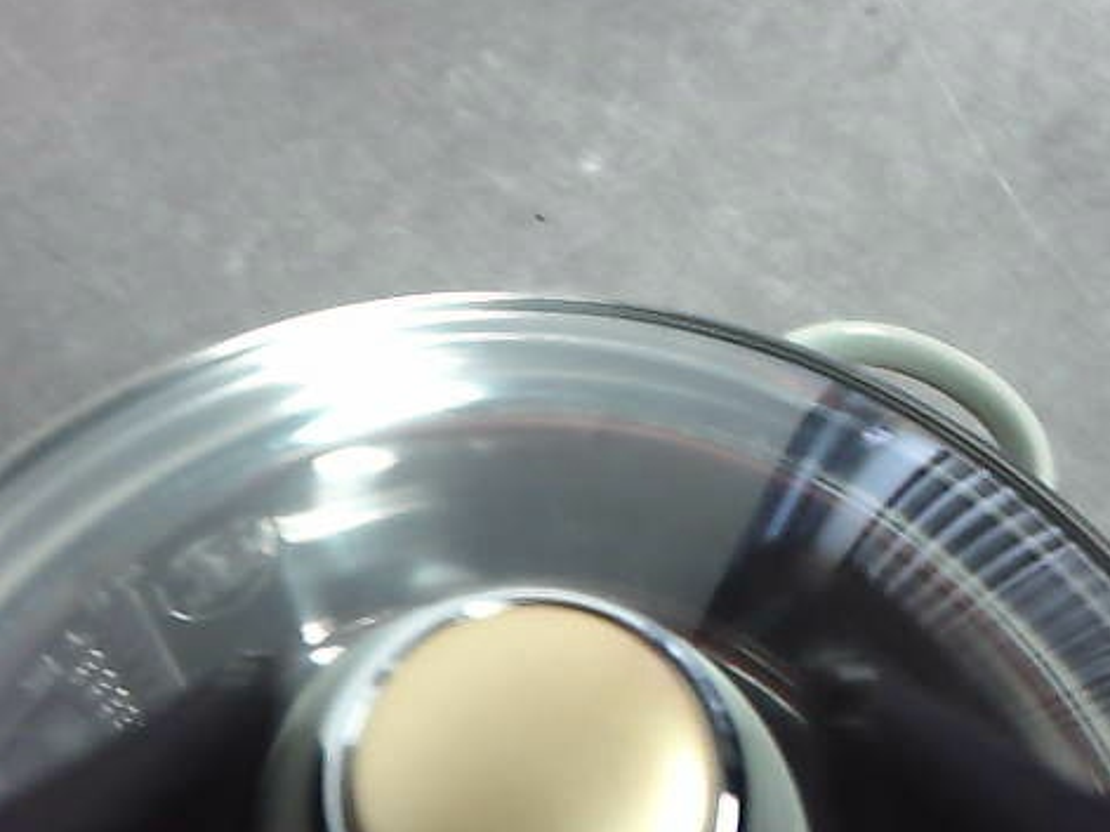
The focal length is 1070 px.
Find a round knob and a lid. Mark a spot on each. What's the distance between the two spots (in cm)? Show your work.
Round knob: pixel (533, 776), depth ≈ 11.1 cm
Lid: pixel (354, 470), depth ≈ 21.8 cm
Offset in the image plane ≈ 4.9 cm
Depth offset = 21.8 - 11.1 = 10.7 cm
Distance = sqrt(offset in the image plane^2 + depth offset^2) = sqrt(4.9^2 + 10.7^2) = 11.8 cm
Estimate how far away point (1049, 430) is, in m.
0.384
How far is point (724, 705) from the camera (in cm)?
12.0
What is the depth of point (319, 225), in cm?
43.1
